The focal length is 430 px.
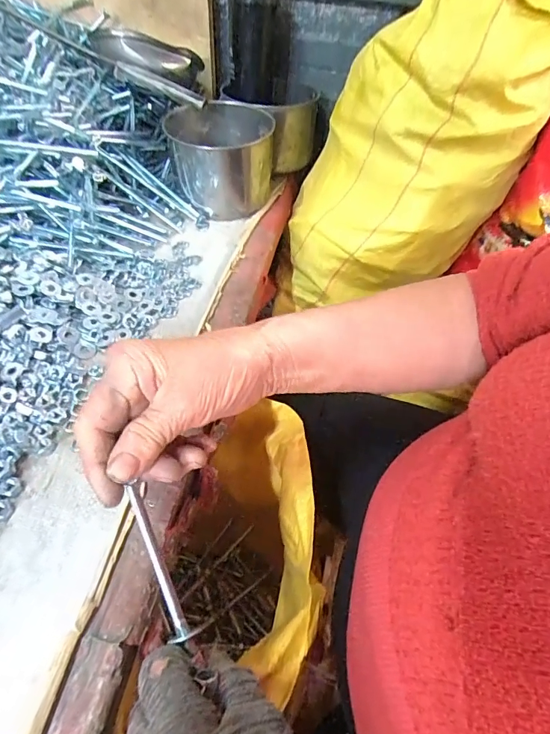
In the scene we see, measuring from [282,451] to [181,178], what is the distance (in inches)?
13.85

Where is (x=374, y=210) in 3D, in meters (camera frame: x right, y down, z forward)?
(0.125, -0.197, 0.539)

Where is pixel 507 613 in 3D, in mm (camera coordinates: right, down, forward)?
(97, 102, 178)

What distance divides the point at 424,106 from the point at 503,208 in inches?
7.06

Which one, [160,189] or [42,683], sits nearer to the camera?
[42,683]

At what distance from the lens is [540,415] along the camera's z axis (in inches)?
7.81

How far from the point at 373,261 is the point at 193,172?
0.816ft

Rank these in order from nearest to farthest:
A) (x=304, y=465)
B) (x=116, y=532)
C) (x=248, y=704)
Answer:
(x=248, y=704) < (x=116, y=532) < (x=304, y=465)

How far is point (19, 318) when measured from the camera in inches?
15.06

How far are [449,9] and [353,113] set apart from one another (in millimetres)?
139

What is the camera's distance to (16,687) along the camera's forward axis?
23.7cm

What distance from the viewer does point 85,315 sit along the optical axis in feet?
1.337

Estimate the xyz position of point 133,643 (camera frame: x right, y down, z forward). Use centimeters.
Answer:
(-8.5, 16.5, 25.6)

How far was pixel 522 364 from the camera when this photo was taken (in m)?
0.229

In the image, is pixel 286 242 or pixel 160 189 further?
pixel 286 242

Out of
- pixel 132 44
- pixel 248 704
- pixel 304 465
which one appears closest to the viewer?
pixel 248 704

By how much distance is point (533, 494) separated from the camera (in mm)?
189

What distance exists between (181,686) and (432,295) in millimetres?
289

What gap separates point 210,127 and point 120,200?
160 mm

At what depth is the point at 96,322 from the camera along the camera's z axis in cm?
40.4

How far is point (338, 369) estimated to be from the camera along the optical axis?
0.308m

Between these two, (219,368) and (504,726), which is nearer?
(504,726)

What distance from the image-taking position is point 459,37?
50.4 centimetres
